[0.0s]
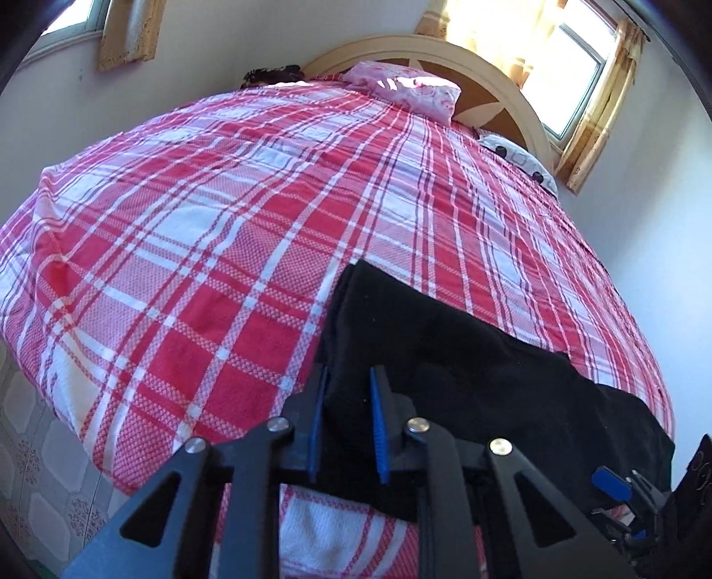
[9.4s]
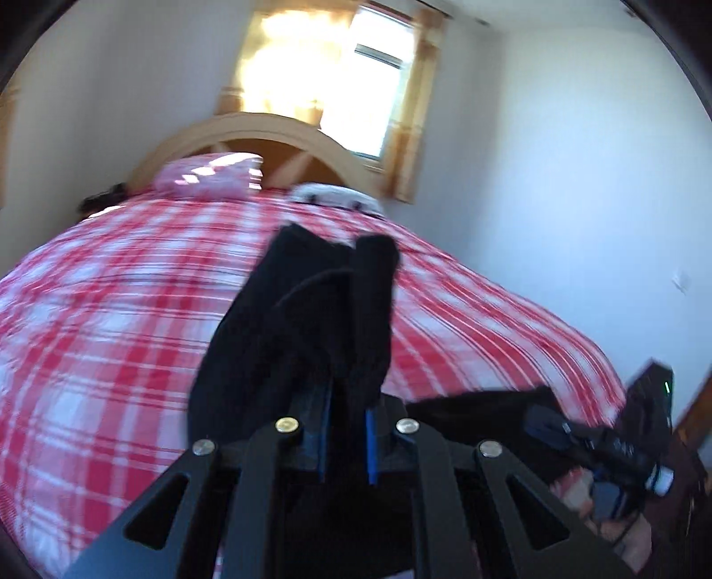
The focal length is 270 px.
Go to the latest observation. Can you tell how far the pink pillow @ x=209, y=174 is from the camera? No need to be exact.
108 cm
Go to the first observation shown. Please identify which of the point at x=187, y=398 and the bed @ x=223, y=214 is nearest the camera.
The point at x=187, y=398
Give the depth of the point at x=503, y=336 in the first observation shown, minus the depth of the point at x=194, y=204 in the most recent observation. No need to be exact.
-78 cm
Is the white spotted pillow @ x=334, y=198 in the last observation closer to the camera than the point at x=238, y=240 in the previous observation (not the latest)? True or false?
False
